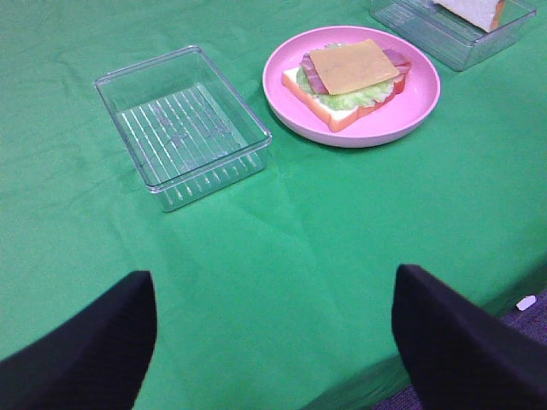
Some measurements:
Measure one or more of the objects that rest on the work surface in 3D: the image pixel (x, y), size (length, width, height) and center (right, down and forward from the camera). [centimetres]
clear plastic tray: [189, 135], [19.5, 13.3, 5.1], [-10.1, -9.4, 47.1] cm

